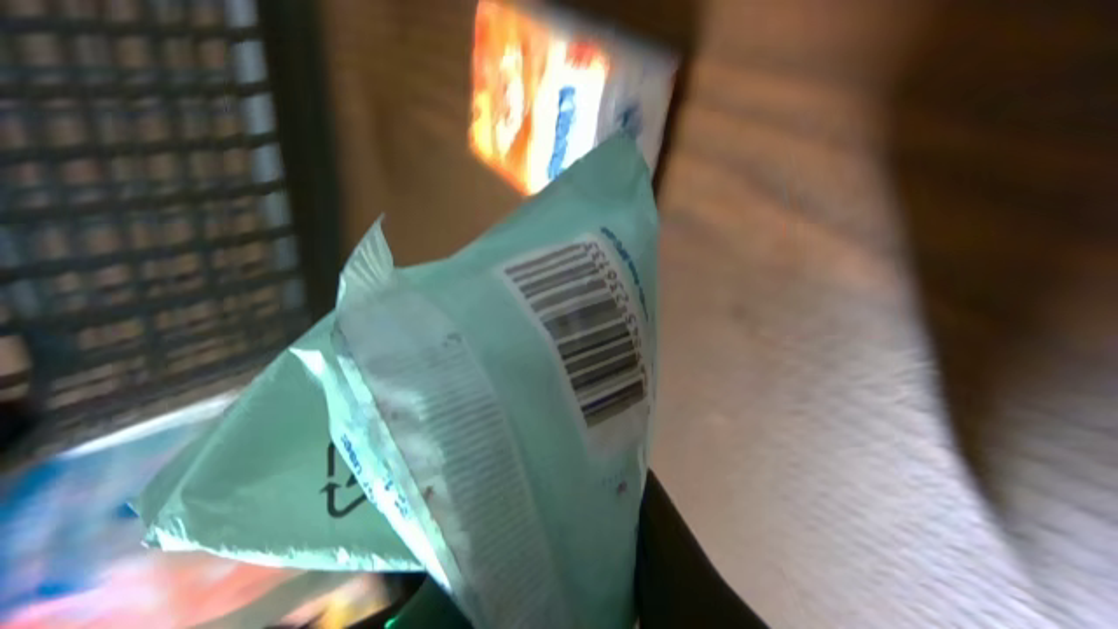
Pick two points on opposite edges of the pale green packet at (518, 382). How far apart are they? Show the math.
Physical size: about 3.9 cm
Opposite edges: (346, 382), (654, 382)
Apparent size = 654 - 346 = 308 px
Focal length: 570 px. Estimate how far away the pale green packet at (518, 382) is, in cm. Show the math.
Depth = focal length * physical size / apparent size = 570 * 3.9 / 308 = 7.2 cm
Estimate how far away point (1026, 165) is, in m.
0.094
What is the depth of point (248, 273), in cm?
43.8
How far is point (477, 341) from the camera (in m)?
0.066
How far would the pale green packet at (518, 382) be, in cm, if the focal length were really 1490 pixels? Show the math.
Depth = focal length * physical size / apparent size = 1490 * 3.9 / 308 = 18.9 cm
